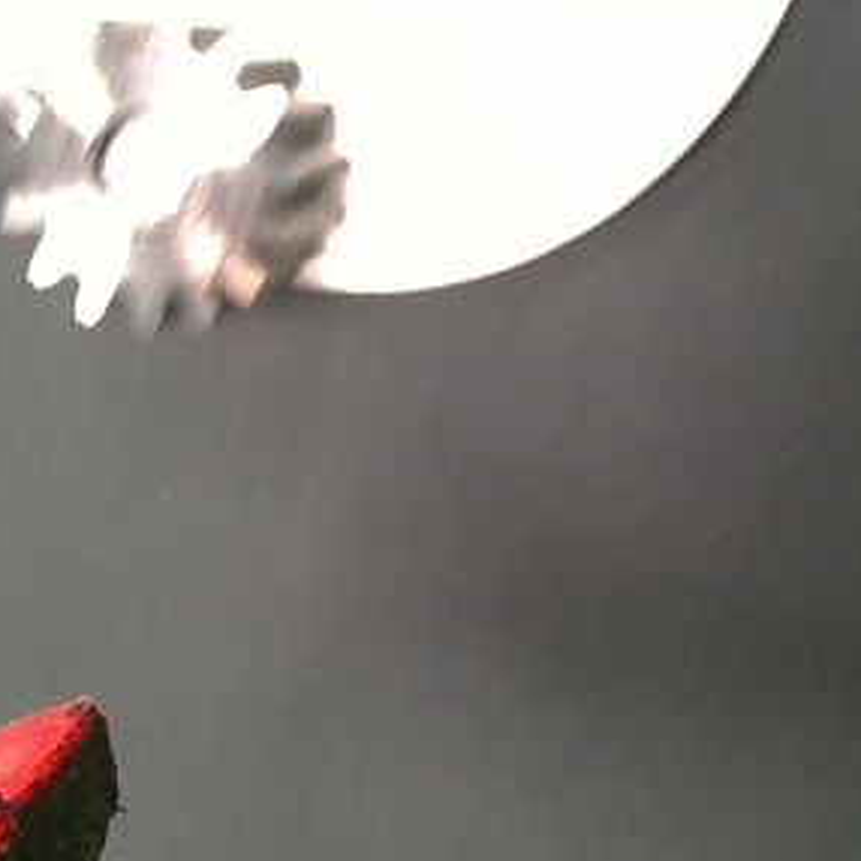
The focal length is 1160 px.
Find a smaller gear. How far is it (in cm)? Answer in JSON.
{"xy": [191, 197], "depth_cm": 15.1}
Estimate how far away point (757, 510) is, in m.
0.197
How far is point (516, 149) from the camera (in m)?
0.172
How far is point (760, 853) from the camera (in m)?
0.221
